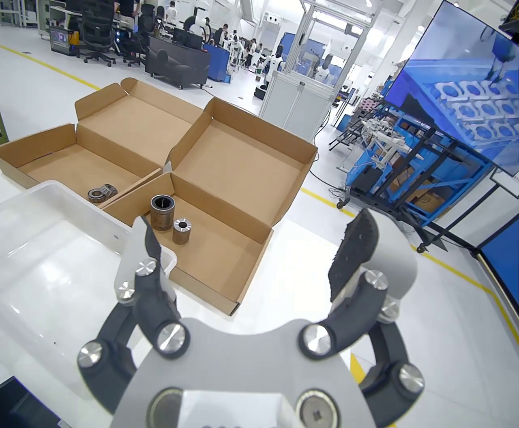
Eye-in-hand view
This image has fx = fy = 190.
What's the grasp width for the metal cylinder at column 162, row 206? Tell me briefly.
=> It's about 47 mm across.
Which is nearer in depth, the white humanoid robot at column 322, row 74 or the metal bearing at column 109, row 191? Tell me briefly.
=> The metal bearing is nearer the lens.
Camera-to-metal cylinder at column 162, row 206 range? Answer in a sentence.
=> The camera is 447 mm from the metal cylinder at column 162, row 206.
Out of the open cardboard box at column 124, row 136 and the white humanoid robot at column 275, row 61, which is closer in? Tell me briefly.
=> Pretty sure it's the open cardboard box.
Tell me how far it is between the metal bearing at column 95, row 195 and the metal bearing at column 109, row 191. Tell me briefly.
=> My estimate is 38 mm.
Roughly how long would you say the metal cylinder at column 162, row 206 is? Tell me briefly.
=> Probably 81 mm.
